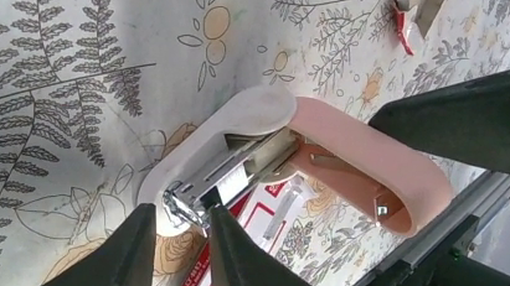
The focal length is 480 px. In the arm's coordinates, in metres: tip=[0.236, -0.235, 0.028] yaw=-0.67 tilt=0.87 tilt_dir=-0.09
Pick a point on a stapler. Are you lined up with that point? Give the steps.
Stapler: pixel (350, 159)
Going straight down, the gripper lands at: (173, 209)
Gap right in the picture ~ 0.036 m
Gap up in the picture ~ 0.019 m
Picture right, in the arm's axes = (cos(yaw), sin(yaw)) = (cos(-0.67), sin(-0.67)) = (0.784, -0.621)
Picture up, in the arm's axes = (-sin(yaw), cos(yaw)) = (0.621, 0.784)
Move = gap right * picture right + gap up * picture up = 0.036 * (0.784, -0.621) + 0.019 * (0.621, 0.784) = (0.040, -0.007) m
New position = tip + move = (0.236, -0.235) + (0.040, -0.007) = (0.276, -0.242) m
Length of the move = sqrt(0.040**2 + (-0.007)**2) = 0.041 m
Lined up (within 0.02 m)? 0.041 >= 0.02, so no
